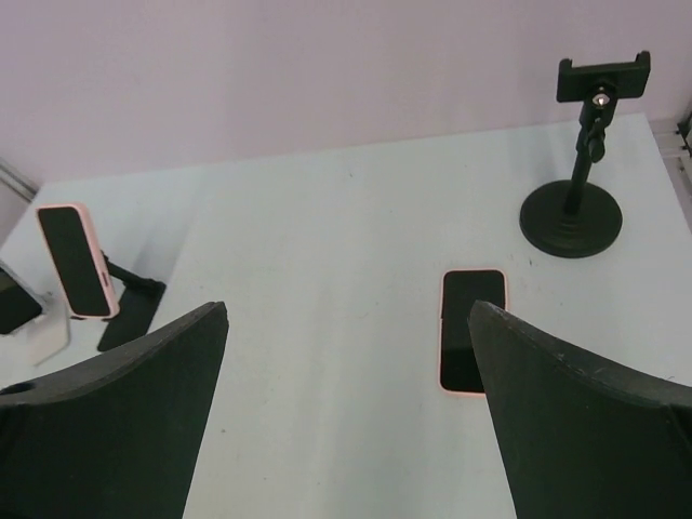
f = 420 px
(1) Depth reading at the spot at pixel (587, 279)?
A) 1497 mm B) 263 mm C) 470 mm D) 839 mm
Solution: C
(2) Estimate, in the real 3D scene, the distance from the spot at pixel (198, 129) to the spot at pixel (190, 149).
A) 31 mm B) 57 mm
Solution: B
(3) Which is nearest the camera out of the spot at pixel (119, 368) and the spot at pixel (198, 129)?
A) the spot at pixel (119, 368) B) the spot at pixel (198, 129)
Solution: A
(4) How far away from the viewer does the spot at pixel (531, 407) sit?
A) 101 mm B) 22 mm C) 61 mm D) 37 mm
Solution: A
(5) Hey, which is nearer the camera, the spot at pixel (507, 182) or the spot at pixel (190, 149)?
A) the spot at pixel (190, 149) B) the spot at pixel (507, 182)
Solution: B
